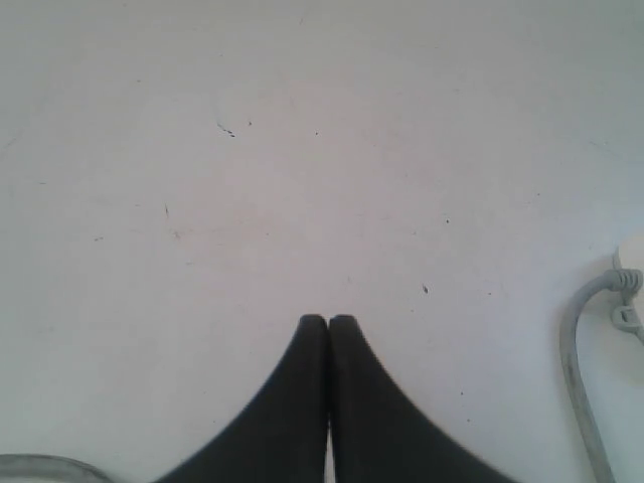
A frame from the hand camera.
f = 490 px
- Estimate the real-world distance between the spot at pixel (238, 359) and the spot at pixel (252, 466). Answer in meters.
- 0.16 meters
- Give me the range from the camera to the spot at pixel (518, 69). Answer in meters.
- 0.40 meters
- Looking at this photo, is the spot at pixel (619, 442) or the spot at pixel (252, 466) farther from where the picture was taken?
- the spot at pixel (619, 442)
